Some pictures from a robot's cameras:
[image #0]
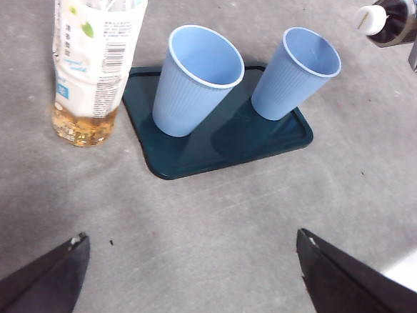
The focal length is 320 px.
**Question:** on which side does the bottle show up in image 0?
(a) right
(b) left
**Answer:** b

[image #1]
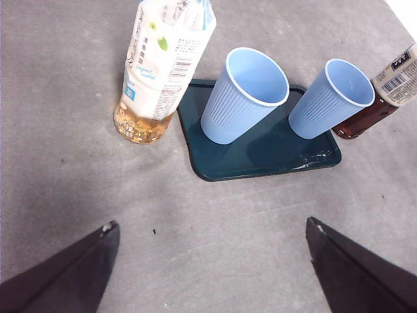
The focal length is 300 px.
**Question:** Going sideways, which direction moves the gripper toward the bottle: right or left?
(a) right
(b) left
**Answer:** a

